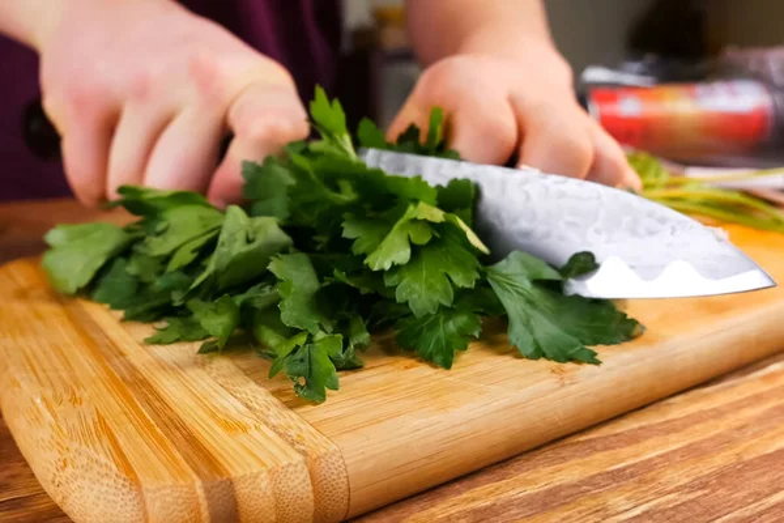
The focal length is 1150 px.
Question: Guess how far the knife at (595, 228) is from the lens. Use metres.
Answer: Depth: 0.390 m.

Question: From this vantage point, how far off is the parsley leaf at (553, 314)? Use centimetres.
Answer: That's 37.1 cm.

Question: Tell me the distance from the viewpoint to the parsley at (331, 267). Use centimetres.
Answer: Somewhere near 37.9 cm.

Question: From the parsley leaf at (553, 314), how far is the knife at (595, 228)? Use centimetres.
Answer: About 3.8 cm.

